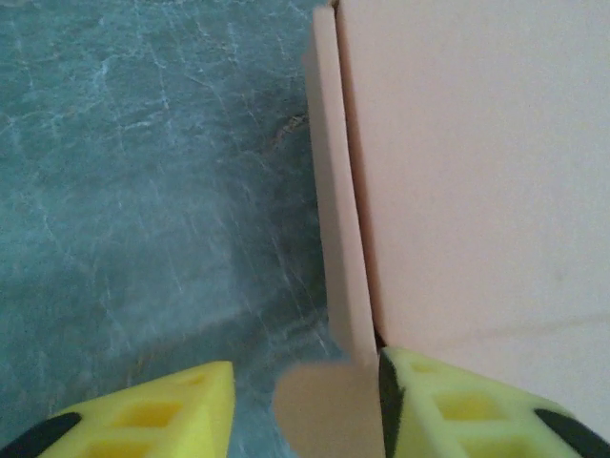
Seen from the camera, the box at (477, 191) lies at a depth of 0.11 metres.
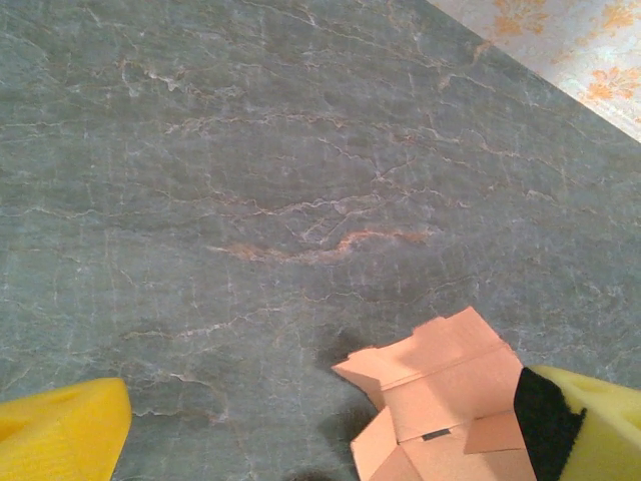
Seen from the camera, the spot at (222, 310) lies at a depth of 0.25 metres.
